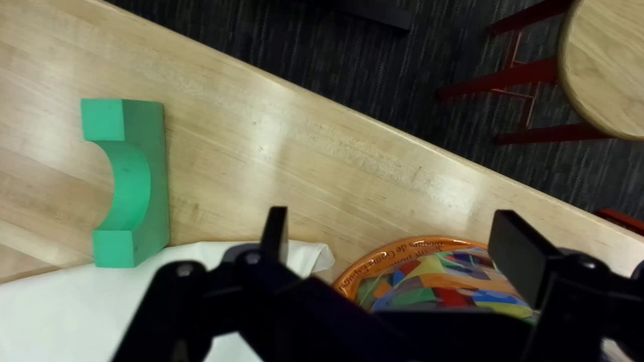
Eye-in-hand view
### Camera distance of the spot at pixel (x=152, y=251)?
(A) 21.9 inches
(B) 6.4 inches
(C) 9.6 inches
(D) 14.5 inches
D

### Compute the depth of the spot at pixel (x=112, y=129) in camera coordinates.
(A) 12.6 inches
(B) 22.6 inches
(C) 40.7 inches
A

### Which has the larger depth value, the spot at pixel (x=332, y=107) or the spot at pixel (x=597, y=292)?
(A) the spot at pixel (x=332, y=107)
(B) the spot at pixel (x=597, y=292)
A

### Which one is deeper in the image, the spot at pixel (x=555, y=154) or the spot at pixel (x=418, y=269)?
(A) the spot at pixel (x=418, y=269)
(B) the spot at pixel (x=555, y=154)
B

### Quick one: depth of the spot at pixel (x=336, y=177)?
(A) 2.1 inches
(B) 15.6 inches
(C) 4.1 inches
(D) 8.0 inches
B

